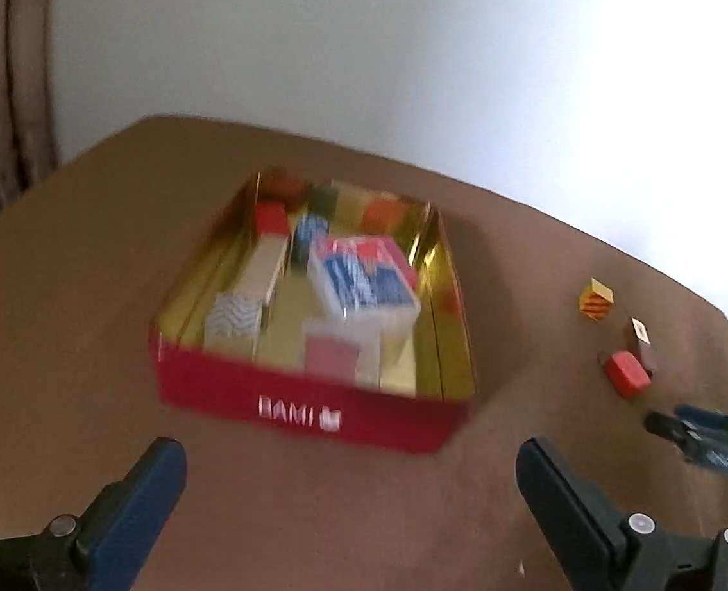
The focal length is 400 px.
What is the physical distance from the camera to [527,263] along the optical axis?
454 mm

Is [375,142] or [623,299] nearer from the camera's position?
[623,299]

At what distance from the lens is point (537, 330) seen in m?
0.36

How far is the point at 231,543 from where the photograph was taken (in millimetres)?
161

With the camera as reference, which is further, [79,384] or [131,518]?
[79,384]

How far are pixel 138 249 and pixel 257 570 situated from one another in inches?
10.77

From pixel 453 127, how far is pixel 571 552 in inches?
22.84

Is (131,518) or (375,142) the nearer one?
(131,518)

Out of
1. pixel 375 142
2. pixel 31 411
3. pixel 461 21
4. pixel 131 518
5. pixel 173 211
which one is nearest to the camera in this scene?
pixel 131 518

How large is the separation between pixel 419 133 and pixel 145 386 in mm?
512

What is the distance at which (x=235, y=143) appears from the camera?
514mm

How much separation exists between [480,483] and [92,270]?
333 millimetres

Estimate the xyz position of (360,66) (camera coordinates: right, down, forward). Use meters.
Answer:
(-0.002, -0.336, 0.510)

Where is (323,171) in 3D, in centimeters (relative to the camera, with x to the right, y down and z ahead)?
(-5.2, -16.3, 50.0)

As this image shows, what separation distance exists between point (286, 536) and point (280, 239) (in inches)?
9.08

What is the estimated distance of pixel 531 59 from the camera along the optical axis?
0.45 m

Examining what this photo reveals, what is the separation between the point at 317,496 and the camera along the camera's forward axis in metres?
0.19

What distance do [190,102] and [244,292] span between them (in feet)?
1.60

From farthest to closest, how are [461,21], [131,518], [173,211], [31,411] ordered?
[461,21] → [173,211] → [31,411] → [131,518]

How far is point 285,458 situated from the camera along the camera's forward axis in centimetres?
20.5

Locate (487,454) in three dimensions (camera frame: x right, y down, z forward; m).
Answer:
(0.083, 0.105, 0.240)

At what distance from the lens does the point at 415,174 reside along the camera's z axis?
1.874ft

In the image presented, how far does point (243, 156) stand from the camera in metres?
0.49
